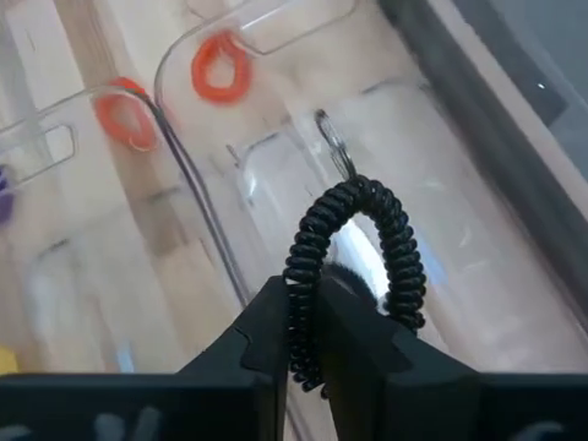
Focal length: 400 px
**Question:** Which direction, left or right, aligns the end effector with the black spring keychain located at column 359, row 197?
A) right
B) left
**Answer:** A)

